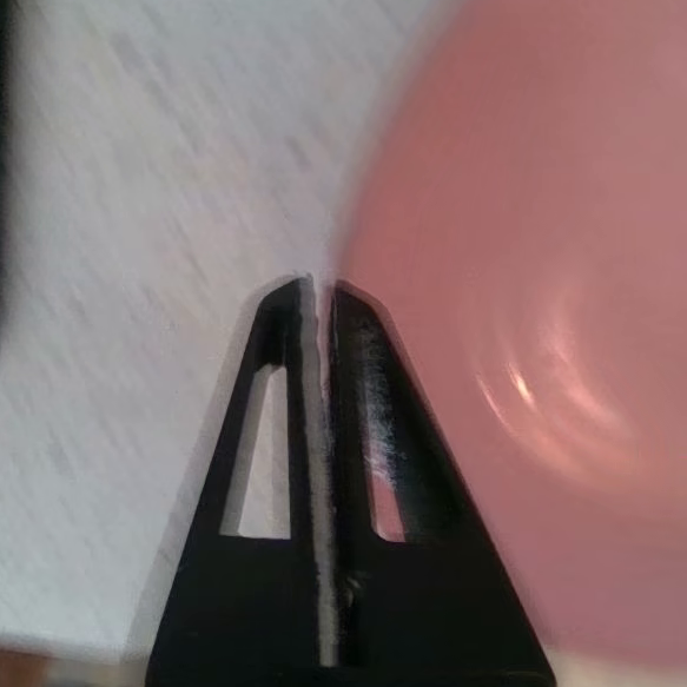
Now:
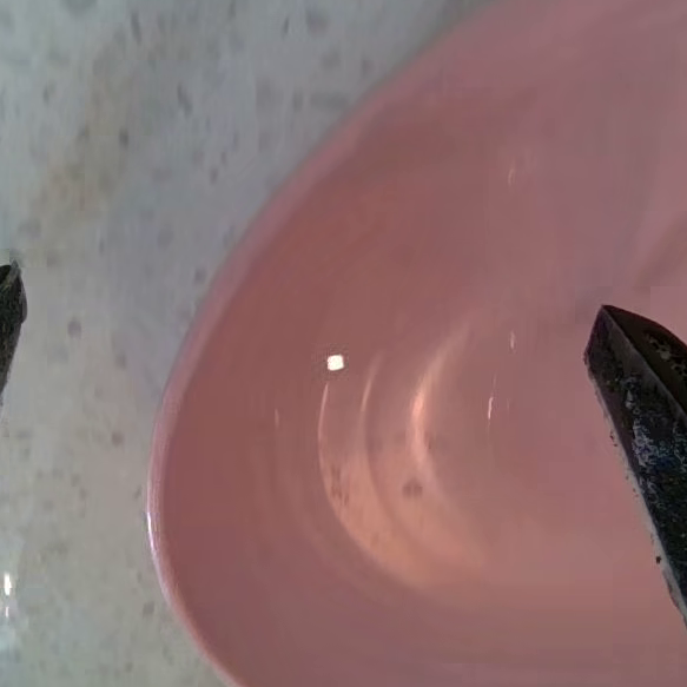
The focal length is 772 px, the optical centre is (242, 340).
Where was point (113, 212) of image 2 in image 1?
[389, 99]
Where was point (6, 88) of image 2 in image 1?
out of view
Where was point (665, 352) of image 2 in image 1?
on the gripper
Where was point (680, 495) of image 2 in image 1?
on the gripper
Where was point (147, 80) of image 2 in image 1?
out of view
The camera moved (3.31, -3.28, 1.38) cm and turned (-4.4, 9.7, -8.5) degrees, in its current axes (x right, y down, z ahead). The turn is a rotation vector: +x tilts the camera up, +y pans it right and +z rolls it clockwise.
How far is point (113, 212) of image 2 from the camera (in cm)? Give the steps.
Same point in image 1: (389, 99)
Lens distortion: small
Without the rotation = (389, 99) rotated by (4.4, -9.7, 8.5) degrees = (297, 53)
Shift in x = 297 - 113 = 184 px
Pixels from centre = 297 - 242 = 55 px
Depth = (focal length × move right - pixels from centre × move ahead) / shift = (772 × 3.31 - 55 × 1.38) / 184 = (2555.32 - 75.9) / 184 = 2479.42 / 184 = 13.5 cm
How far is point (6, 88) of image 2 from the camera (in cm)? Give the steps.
Same point in image 1: out of view, so can't triangulate
Depth ≈ 12.0 cm
